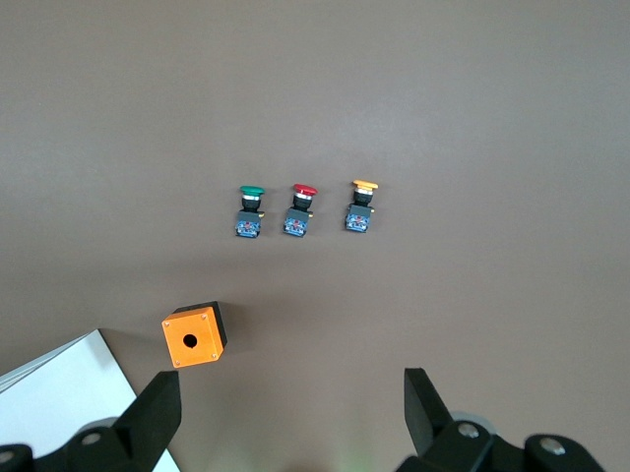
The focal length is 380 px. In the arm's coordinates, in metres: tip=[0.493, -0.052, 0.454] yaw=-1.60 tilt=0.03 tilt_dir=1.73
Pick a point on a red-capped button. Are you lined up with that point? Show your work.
Red-capped button: pixel (307, 191)
Going straight down, the gripper lands at: (316, 239)
Error right in the picture ≈ -0.012 m
Error up in the picture ≈ 0.079 m
Picture right, in the arm's axes = (cos(yaw), sin(yaw)) = (cos(-1.60), sin(-1.60)) = (-0.029, -1.000)
Picture up, in the arm's axes = (-sin(yaw), cos(yaw)) = (1.000, -0.029)
Move = error right · picture right + error up · picture up = -0.012 · (-0.029, -1.000) + 0.079 · (1.000, -0.029) = (0.079, 0.010) m
New position = tip + move = (0.493, -0.052) + (0.079, 0.010) = (0.572, -0.042) m
Length of the move = √(0.079² + 0.010²) = 0.080 m
Lined up (within 0.02 m)? 0.080 ≥ 0.02, so no
